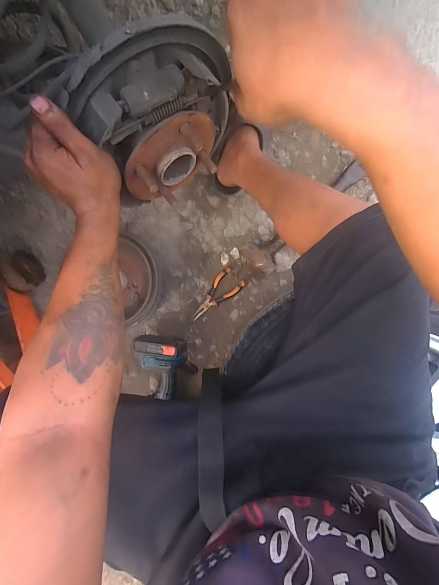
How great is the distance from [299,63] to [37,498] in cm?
30.4

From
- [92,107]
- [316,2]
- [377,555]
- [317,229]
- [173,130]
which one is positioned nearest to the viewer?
[316,2]

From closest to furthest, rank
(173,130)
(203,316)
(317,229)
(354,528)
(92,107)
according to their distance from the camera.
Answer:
(354,528) < (92,107) < (173,130) < (317,229) < (203,316)

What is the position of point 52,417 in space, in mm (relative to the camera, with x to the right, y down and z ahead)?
(-131, 98, 224)

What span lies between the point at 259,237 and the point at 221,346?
0.279m

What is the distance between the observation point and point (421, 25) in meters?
0.625

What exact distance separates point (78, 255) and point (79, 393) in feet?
0.440

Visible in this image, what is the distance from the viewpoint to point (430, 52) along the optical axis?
24.45 inches

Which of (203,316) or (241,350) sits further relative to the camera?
(203,316)

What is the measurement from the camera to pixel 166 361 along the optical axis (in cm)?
62.7

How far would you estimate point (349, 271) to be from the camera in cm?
34.9

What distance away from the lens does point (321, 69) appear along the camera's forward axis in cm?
14.8

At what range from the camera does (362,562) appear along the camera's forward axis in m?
0.174

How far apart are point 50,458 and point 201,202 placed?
23.92 inches

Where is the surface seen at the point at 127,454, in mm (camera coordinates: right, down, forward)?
(-110, 193, 341)

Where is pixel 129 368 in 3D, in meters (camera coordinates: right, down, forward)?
(-0.226, 0.193, 0.719)

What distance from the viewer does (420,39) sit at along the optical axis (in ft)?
2.048

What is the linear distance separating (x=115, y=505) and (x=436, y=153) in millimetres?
430

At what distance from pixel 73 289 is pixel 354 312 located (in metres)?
0.317

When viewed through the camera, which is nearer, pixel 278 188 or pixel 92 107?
pixel 92 107

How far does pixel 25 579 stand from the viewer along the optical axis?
0.162 m

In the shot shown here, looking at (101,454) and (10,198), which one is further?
(10,198)

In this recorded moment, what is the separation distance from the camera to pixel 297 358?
14.81 inches
